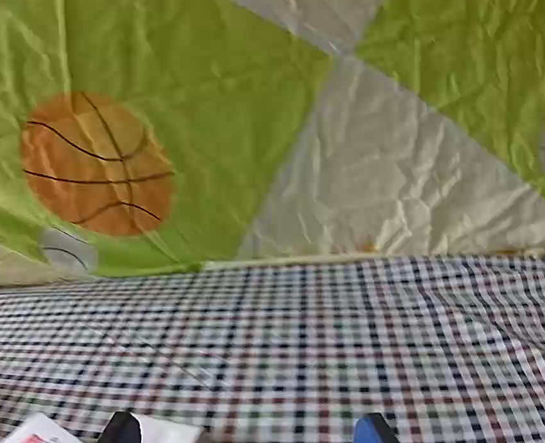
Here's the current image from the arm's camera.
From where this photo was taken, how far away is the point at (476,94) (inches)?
13.2
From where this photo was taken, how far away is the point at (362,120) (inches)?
13.7
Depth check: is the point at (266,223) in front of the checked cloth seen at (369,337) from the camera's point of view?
no
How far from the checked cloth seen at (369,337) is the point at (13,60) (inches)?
16.0
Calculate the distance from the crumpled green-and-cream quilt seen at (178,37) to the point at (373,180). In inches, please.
8.7
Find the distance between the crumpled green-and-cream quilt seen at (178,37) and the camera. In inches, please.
12.3
